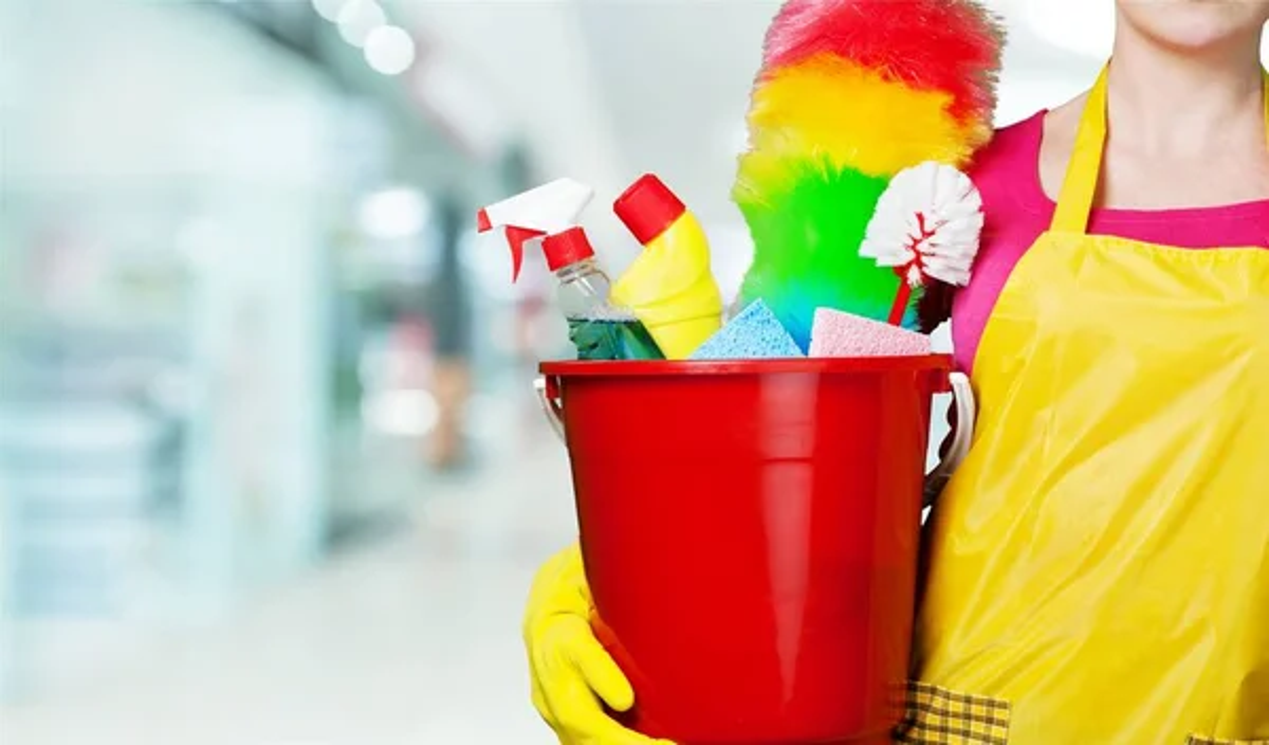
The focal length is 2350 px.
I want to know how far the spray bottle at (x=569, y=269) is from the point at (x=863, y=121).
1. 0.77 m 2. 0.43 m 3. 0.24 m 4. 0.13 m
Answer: 3
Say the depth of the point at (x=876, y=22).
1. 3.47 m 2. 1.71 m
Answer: 2
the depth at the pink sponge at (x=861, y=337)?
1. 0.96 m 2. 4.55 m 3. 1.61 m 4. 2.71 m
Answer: 3
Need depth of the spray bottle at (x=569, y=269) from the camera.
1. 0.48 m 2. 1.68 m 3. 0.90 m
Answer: 2
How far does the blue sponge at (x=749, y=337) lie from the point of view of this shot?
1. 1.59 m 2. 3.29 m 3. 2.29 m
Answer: 1
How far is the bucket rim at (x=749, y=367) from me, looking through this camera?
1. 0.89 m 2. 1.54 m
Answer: 2
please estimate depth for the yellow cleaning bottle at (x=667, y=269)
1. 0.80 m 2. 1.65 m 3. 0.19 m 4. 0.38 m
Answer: 2
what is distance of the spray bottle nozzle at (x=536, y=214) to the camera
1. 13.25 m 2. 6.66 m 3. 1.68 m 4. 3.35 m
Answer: 3
